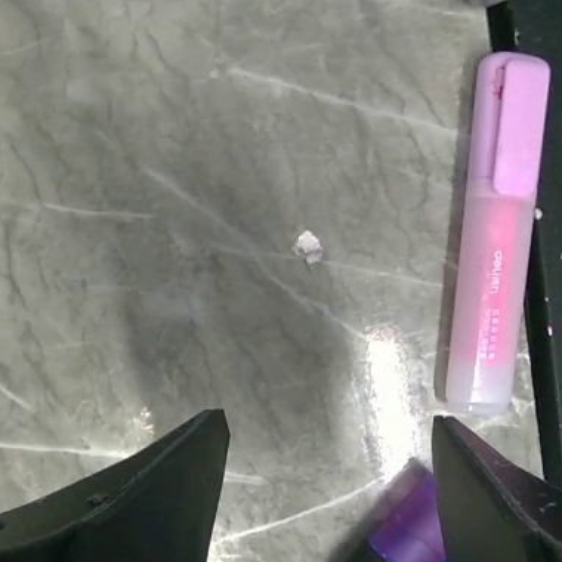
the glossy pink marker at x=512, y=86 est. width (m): 0.023
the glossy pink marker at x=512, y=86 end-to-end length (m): 0.114
